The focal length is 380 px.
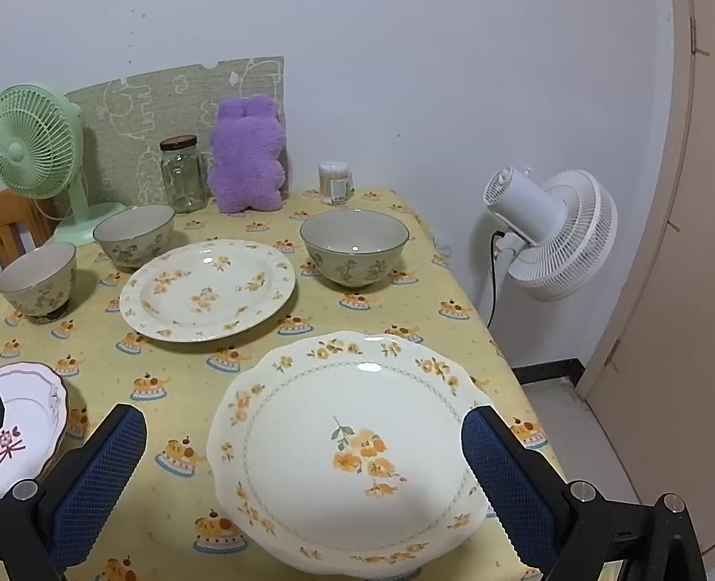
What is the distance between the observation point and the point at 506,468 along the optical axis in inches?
3.27

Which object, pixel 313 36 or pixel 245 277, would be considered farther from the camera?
pixel 313 36

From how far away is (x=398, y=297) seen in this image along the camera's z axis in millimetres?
453

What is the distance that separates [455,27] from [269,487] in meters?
0.819

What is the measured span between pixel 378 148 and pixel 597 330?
1034 mm

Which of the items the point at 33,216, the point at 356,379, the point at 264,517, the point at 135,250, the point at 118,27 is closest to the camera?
the point at 264,517

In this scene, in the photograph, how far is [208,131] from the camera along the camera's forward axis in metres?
0.663

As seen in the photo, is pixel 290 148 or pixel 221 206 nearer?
pixel 221 206

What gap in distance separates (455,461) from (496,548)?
0.076 meters

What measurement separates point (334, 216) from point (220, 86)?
0.395 meters

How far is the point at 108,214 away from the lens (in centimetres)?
61.4

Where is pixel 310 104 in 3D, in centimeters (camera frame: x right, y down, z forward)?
(-8.1, -36.2, 67.3)

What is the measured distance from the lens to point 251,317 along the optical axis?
35.9 cm

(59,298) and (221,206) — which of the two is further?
(221,206)

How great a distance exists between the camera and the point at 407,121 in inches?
28.48

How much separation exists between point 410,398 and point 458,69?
67.5cm

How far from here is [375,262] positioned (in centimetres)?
40.7

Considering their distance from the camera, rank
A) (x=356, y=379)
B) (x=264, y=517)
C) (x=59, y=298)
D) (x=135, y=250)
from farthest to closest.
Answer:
(x=135, y=250)
(x=59, y=298)
(x=356, y=379)
(x=264, y=517)

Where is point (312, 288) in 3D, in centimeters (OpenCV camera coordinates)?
(-5.5, -0.3, 46.2)

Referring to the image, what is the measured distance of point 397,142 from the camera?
745 millimetres

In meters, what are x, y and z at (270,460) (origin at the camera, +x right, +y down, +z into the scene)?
(-0.061, 0.124, 0.253)

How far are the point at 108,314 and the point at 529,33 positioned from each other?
95.2 centimetres

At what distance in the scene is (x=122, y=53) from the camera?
0.530 m
